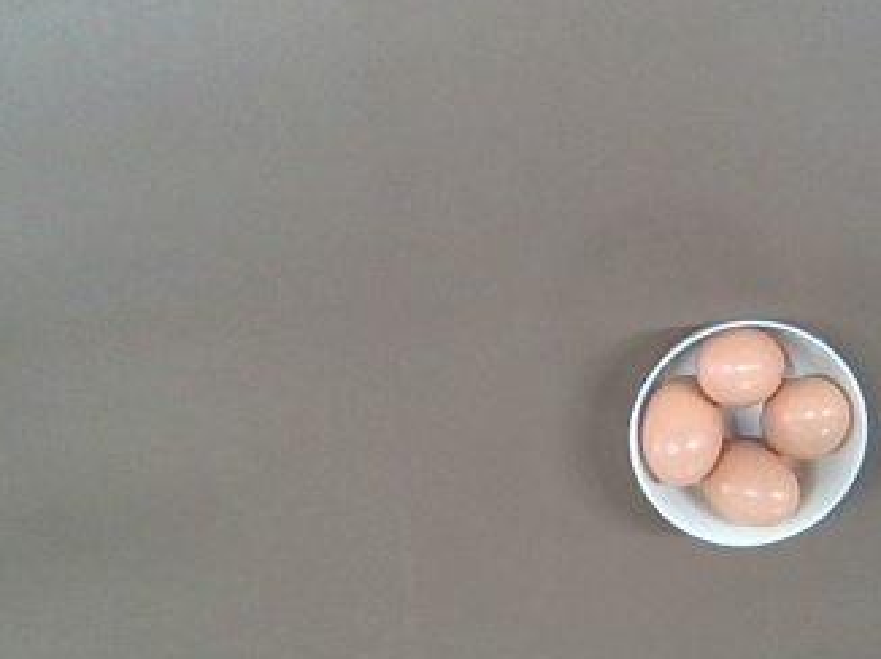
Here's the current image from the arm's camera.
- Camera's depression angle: 75°
